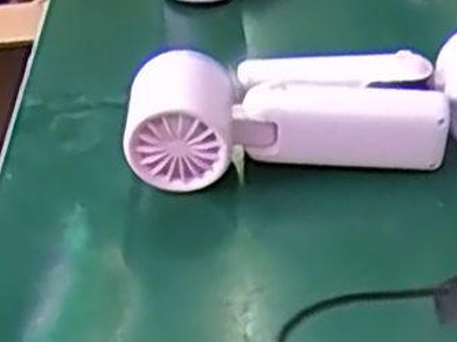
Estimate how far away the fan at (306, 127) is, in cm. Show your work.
Opposite edges: (126, 121), (449, 121)
Real size ~ 17.4 cm
Size in pixels = 449 - 126 = 323 px
Focal length ~ 910 px
Distance from the camera = focal length * real size / size in pixels = 910 * 17.4 / 323 = 49.0 cm
